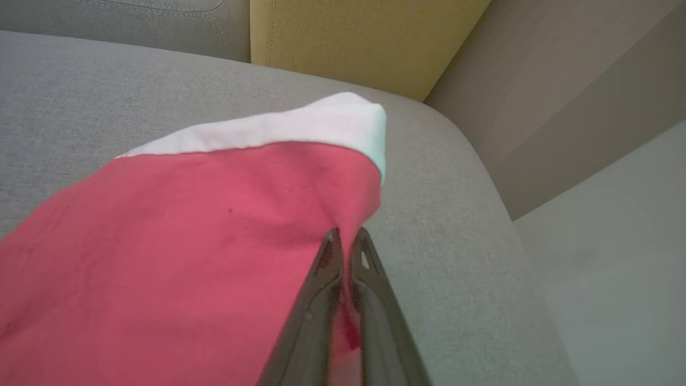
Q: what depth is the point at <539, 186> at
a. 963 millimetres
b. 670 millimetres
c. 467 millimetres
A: c
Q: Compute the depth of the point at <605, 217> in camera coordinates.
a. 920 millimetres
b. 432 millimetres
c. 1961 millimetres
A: b
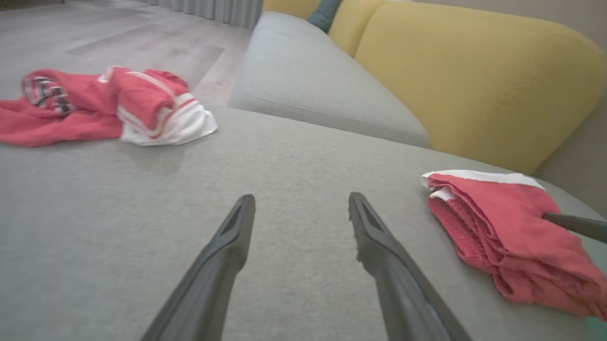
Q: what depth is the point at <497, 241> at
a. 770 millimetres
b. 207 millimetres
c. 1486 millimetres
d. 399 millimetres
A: b
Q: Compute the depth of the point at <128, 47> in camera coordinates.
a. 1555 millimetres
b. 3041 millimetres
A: a
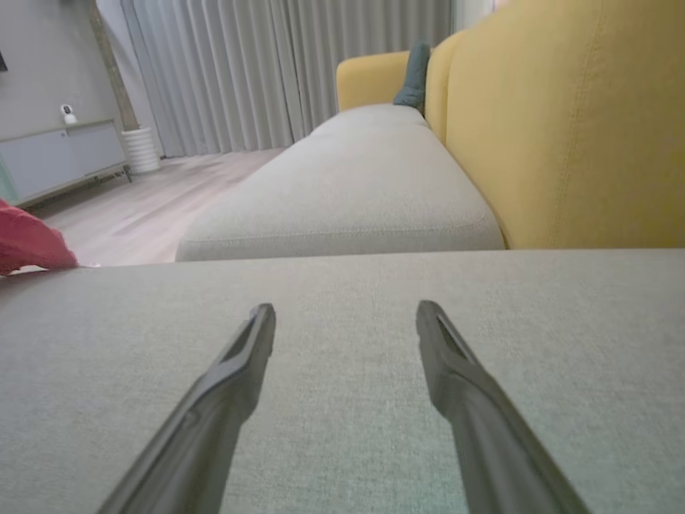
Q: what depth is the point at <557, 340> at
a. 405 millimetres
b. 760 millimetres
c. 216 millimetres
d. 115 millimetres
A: c
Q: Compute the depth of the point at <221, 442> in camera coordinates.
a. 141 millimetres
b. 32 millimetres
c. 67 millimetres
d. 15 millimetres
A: c
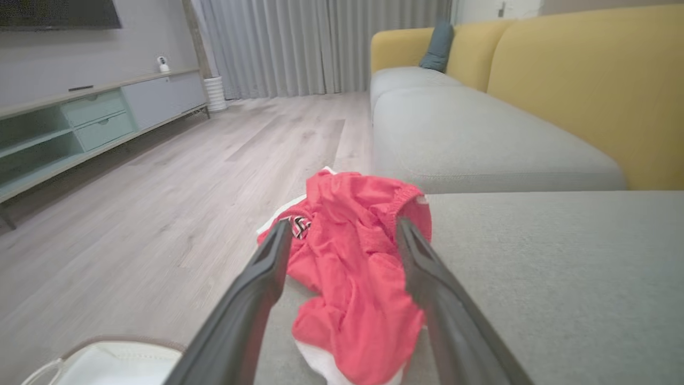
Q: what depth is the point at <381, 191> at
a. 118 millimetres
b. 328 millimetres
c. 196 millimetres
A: b
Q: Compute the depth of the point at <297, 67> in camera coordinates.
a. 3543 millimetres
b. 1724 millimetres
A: a
